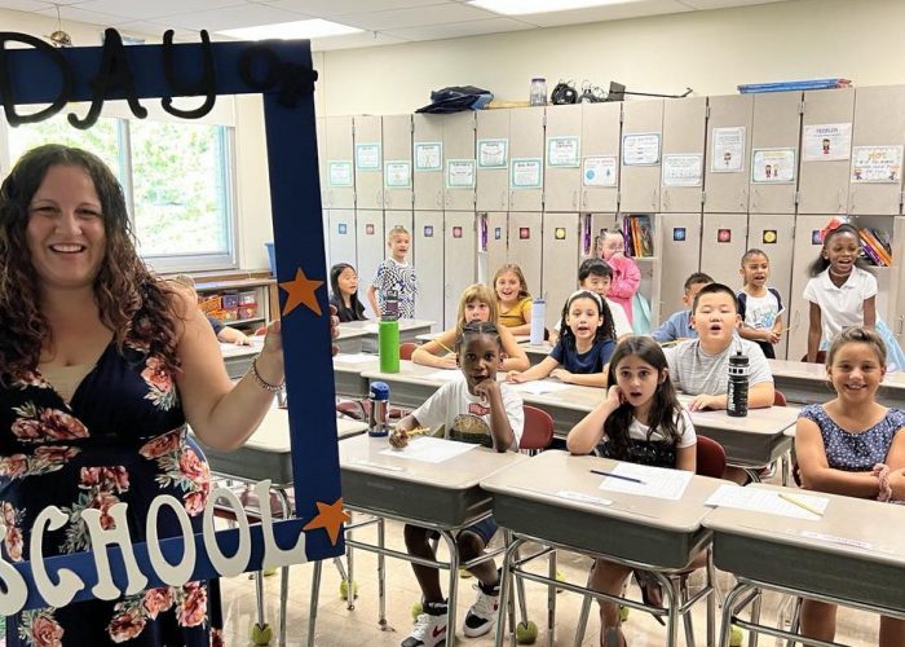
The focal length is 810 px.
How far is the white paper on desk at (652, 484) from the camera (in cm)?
225.8
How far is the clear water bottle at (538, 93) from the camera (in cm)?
668.4
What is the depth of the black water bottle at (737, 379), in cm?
298.8
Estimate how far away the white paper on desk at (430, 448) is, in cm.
257.6
